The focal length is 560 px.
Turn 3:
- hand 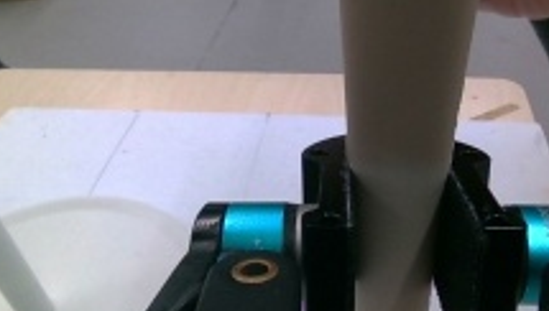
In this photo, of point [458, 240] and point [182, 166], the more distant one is point [182, 166].
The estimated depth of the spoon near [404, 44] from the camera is 6.8 centimetres.
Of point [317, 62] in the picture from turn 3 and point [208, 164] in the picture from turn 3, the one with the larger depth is point [317, 62] in the picture from turn 3.
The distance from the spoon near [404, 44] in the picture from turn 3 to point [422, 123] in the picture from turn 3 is 1.2 centimetres.
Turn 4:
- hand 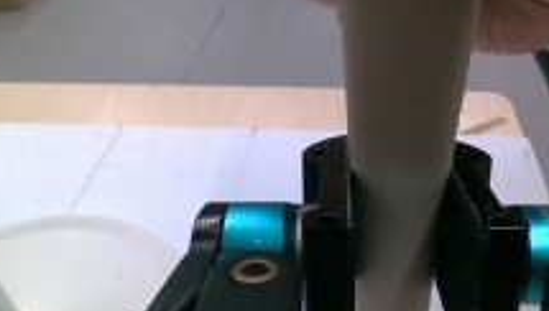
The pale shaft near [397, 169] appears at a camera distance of 7.8 centimetres.
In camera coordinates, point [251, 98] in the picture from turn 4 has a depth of 58.1 centimetres.
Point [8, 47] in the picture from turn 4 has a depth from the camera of 212.3 centimetres.
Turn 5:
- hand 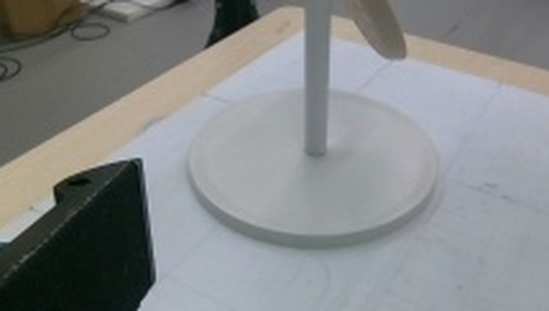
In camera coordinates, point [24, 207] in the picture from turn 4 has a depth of 45.4 centimetres.
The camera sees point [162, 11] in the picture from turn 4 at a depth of 229.4 centimetres.
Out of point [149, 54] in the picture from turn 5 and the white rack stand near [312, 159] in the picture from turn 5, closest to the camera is the white rack stand near [312, 159] in the picture from turn 5.
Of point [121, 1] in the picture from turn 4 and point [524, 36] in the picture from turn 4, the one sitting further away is point [121, 1] in the picture from turn 4.
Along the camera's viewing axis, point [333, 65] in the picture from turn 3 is 181.7 centimetres out.
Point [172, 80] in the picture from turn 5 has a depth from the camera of 63.4 centimetres.
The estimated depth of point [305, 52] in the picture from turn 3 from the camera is 190.1 centimetres.
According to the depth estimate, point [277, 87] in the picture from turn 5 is 58.2 centimetres from the camera.
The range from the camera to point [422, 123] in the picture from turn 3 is 7.4 centimetres.
